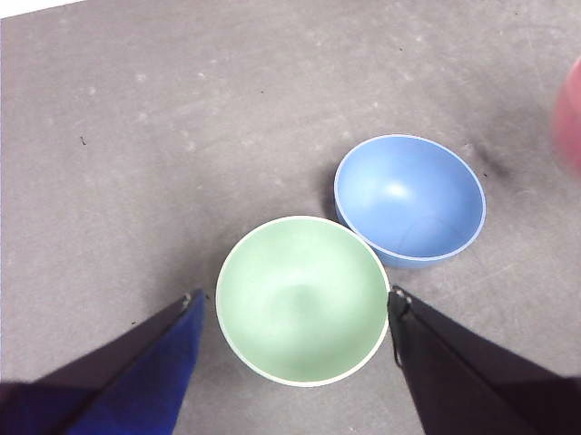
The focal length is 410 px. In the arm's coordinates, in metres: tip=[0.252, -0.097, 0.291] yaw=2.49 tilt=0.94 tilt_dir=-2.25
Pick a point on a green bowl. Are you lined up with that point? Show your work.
Green bowl: at (303, 285)
Where the gripper would land if it went straight down: (289, 421)
Error right in the picture ~ 0.013 m
Error up in the picture ~ 0.125 m
Picture right, in the arm's axes = (cos(yaw), sin(yaw)) = (cos(2.49), sin(2.49)) = (-0.795, 0.606)
Picture up, in the arm's axes = (-sin(yaw), cos(yaw)) = (-0.606, -0.795)
Move = error right * picture right + error up * picture up = 0.013 * (-0.795, 0.606) + 0.125 * (-0.606, -0.795) = (-0.086, -0.091) m
Target = tip + move = (0.252, -0.097) + (-0.086, -0.091) = (0.166, -0.188) m
Distance to move = sqrt((-0.086)**2 + (-0.091)**2) = 0.125 m
Lined up (within 0.02 m)? 0.125 >= 0.02, so no
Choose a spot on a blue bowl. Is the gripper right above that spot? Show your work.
Blue bowl: at (408, 195)
Where the gripper would land if it went straight down: (289, 421)
Error right in the picture ~ 0.137 m
Error up in the picture ~ 0.234 m
Picture right, in the arm's axes = (cos(yaw), sin(yaw)) = (cos(2.49), sin(2.49)) = (-0.795, 0.606)
Picture up, in the arm's axes = (-sin(yaw), cos(yaw)) = (-0.606, -0.795)
Move = error right * picture right + error up * picture up = 0.137 * (-0.795, 0.606) + 0.234 * (-0.606, -0.795) = (-0.251, -0.103) m
Target = tip + move = (0.252, -0.097) + (-0.251, -0.103) = (0.001, -0.200) m
Distance to move = sqrt((-0.251)**2 + (-0.103)**2) = 0.271 m
Lined up (within 0.02 m)? 0.271 >= 0.02, so no
